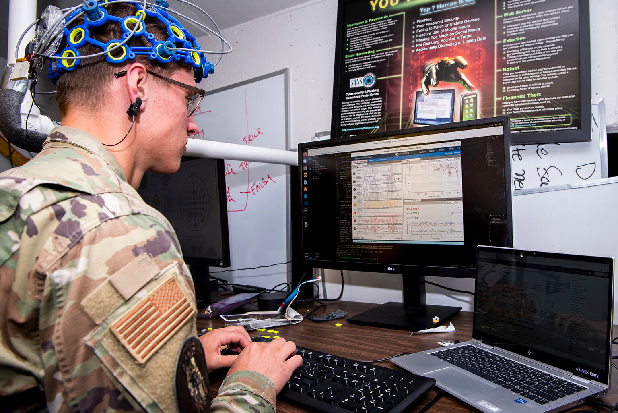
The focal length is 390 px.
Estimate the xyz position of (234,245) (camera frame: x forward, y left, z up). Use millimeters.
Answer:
(1777, 340, -176)

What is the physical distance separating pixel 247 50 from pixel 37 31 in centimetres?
121

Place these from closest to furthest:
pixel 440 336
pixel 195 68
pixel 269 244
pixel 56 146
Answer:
pixel 56 146
pixel 195 68
pixel 440 336
pixel 269 244

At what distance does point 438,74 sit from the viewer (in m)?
1.28

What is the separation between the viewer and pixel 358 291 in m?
1.39

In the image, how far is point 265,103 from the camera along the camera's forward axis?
171 cm

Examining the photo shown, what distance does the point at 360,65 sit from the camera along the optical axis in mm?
1433

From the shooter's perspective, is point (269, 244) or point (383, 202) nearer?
point (383, 202)

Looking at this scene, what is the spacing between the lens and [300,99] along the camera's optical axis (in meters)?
1.62

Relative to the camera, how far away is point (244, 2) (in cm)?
166

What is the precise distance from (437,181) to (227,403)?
2.44ft

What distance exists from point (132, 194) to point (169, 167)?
0.27 meters

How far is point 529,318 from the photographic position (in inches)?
28.0

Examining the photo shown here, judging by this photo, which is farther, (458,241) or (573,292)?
(458,241)

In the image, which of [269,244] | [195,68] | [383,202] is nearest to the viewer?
[195,68]

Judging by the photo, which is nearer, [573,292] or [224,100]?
[573,292]

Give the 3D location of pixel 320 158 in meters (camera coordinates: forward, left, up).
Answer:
(1.22, -0.03, 0.15)

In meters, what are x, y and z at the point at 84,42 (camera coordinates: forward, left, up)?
(0.63, 0.36, 0.26)

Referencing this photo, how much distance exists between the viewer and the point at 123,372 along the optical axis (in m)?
0.41

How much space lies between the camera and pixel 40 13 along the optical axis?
5.59ft

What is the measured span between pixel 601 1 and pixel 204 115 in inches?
62.8

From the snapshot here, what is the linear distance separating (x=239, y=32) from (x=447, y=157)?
49.8 inches

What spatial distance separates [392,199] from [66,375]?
87 centimetres
